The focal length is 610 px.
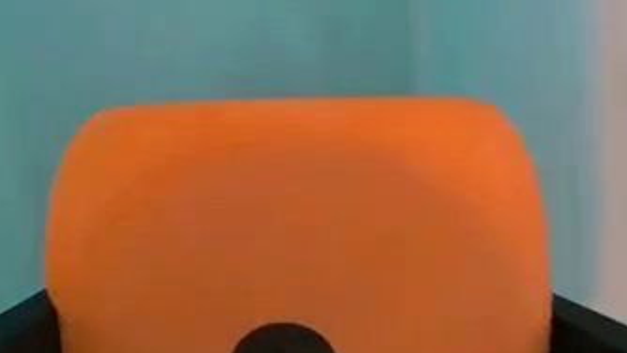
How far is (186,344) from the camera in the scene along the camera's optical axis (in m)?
0.079

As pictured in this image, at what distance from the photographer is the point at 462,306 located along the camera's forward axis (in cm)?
8.2

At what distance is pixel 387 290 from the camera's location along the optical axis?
0.080m

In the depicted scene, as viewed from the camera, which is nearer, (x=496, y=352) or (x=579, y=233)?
(x=496, y=352)

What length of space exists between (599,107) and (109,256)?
0.153 metres

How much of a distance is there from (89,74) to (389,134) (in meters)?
0.110

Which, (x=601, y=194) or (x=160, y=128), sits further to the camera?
(x=601, y=194)

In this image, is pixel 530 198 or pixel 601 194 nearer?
pixel 530 198

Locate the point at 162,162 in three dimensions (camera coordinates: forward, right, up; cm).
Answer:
(7.7, -2.0, 0.2)

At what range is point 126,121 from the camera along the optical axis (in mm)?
82

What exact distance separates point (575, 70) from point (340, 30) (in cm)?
6.6

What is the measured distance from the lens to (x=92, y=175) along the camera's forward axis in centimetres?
7.9

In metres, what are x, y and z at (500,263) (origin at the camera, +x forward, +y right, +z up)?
(0.082, 0.024, -0.011)

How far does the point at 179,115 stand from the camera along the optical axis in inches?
3.20

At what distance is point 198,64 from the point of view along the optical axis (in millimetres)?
166

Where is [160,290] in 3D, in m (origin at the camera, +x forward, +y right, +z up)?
(0.078, -0.020, -0.015)

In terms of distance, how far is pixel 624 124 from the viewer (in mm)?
185

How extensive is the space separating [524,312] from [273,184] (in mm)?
38

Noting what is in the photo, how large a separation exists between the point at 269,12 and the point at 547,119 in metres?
0.083

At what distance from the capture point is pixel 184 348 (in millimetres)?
79
